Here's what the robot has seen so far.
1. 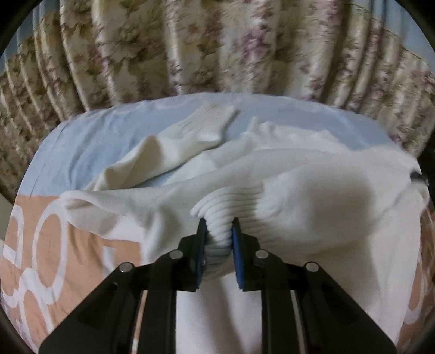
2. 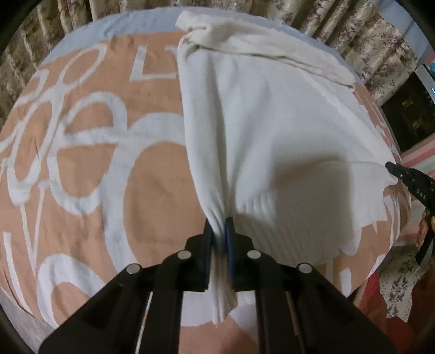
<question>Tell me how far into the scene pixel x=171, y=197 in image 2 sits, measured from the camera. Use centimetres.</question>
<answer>13.5</answer>
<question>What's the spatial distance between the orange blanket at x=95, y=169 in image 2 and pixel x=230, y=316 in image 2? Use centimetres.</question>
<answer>18.0</answer>
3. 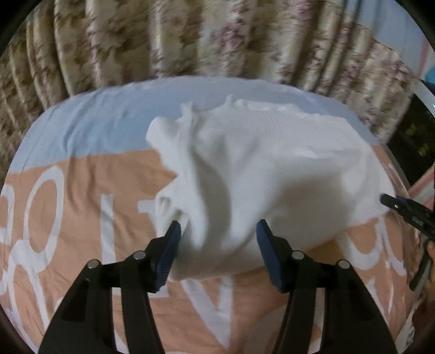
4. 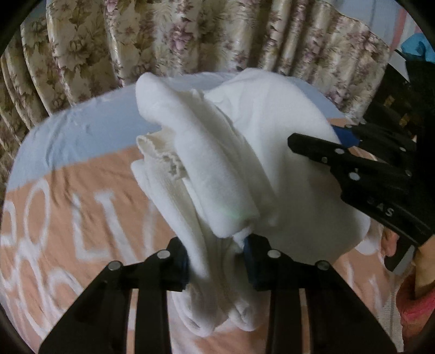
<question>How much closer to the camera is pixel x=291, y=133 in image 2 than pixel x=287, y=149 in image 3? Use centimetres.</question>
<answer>3.2</answer>
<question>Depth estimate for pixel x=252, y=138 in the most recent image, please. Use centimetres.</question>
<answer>15.6</answer>
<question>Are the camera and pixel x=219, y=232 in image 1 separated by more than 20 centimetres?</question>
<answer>no</answer>
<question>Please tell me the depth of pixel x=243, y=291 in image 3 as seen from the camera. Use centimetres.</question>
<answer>12.6</answer>
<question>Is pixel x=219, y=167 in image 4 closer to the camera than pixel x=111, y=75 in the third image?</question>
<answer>yes</answer>
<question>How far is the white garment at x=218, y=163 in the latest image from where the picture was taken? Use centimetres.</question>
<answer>9.1</answer>
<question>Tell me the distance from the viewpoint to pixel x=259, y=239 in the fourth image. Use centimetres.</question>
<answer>9.2</answer>
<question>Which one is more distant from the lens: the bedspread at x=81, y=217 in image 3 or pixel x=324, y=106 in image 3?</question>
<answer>pixel x=324, y=106 in image 3</answer>
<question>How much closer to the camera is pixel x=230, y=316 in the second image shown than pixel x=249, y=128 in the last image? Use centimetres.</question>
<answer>4.9</answer>
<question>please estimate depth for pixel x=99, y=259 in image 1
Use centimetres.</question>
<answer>13.1</answer>
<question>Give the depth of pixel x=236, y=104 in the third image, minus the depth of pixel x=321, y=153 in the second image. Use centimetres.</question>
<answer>10.6</answer>
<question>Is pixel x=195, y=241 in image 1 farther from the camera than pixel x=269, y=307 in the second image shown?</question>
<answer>yes</answer>
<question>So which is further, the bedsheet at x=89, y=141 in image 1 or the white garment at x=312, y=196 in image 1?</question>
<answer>bedsheet</answer>
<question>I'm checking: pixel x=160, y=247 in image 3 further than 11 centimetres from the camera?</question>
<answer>no</answer>
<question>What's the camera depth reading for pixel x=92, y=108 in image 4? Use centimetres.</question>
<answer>30.5</answer>
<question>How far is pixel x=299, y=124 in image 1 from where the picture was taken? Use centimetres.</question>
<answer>28.0</answer>
